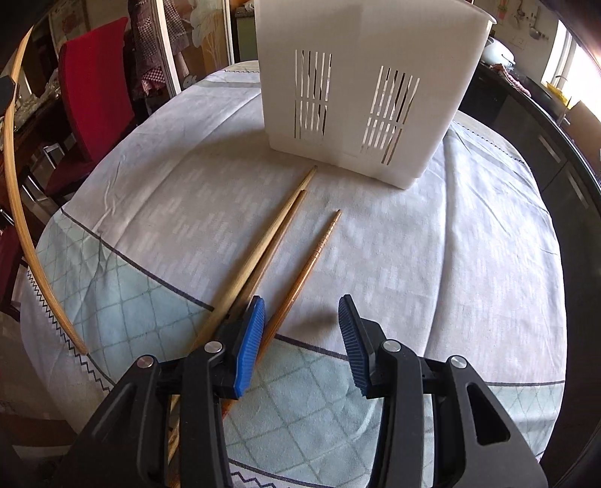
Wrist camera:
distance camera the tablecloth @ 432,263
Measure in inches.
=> approx. 5.8 inches
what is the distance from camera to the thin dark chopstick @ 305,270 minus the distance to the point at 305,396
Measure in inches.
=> approx. 1.3 inches
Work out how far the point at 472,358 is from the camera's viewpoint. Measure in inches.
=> approx. 4.4 inches
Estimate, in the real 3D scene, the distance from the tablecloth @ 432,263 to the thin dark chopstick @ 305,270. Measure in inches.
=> approx. 3.6 inches
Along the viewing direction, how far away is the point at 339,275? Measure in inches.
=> approx. 5.6 inches
